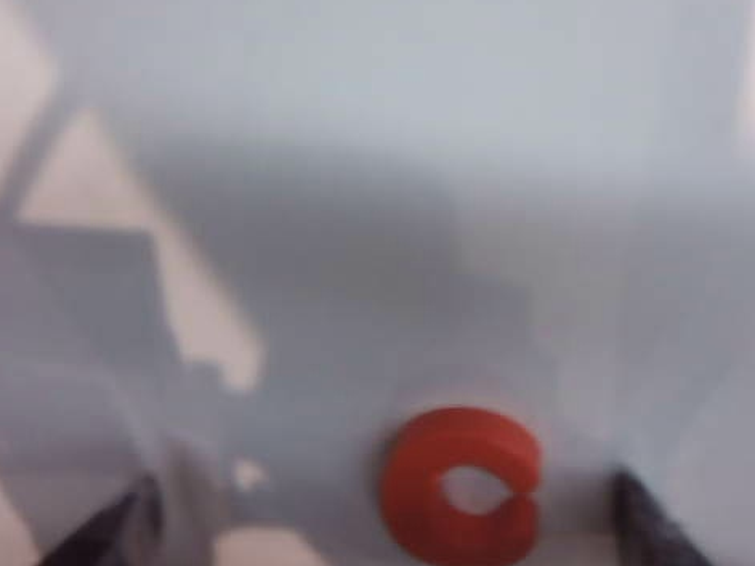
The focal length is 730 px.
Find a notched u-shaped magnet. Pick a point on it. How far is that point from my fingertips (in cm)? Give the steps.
Where the fingertips would meet: pixel (389, 491), depth ≈ 9.6 cm
Notched u-shaped magnet: pixel (446, 438), depth ≈ 9.7 cm
Ahead = object depth - fingertip depth = 9.7 - 9.6 = 0.1 cm
Right of the fingertips ≈ 0.7 cm
Down from the fingertips ≈ -0.6 cm
Distance = sqrt(ahead^2 + right^2 + down^2) = sqrt(0.1^2 + 0.7^2 + (-0.6)^2) = 0.9 cm
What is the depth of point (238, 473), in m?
0.107
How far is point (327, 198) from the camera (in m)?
0.090
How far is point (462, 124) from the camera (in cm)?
8.4
